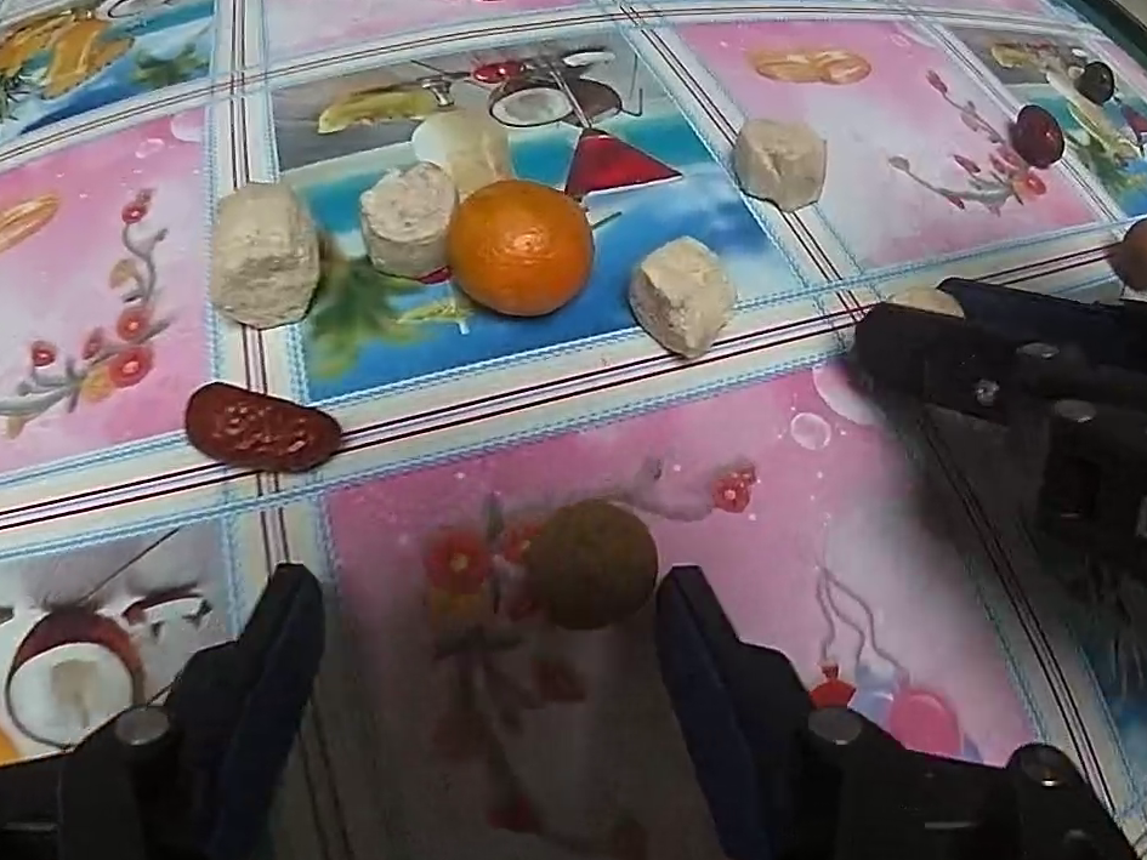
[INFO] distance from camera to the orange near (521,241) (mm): 151
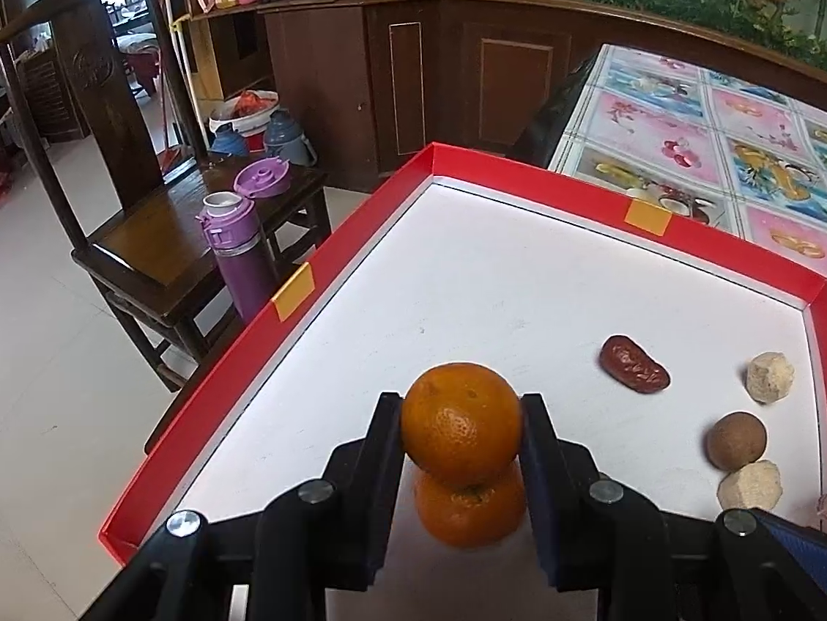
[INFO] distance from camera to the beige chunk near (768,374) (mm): 164
